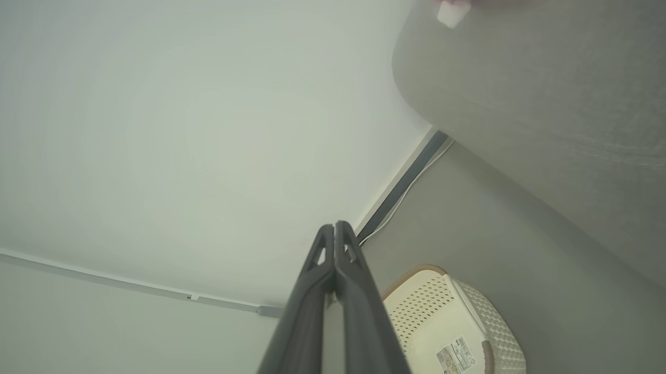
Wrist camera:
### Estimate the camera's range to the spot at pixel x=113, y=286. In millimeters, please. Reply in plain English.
The estimated depth of the spot at pixel x=113, y=286 from the camera is 859mm.

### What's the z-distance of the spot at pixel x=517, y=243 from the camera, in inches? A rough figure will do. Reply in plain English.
The spot at pixel x=517, y=243 lies at roughly 20in from the camera.

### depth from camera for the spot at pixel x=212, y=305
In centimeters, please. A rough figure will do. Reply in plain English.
The depth of the spot at pixel x=212, y=305 is 101cm.

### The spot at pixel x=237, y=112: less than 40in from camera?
yes

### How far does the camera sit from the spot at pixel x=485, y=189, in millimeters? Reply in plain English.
From the viewpoint of this photo, the spot at pixel x=485, y=189 is 614mm away.

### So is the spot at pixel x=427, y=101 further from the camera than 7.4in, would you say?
yes

